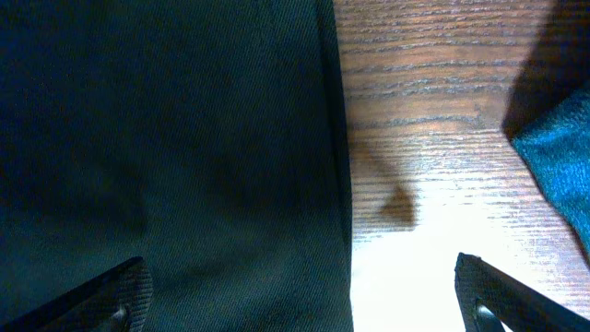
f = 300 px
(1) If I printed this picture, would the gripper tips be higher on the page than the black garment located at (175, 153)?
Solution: No.
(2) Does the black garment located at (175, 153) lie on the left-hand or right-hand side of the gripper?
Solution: Left.
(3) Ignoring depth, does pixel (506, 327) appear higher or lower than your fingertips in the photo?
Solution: Lower.
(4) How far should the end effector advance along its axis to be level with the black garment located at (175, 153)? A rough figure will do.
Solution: 3 cm.
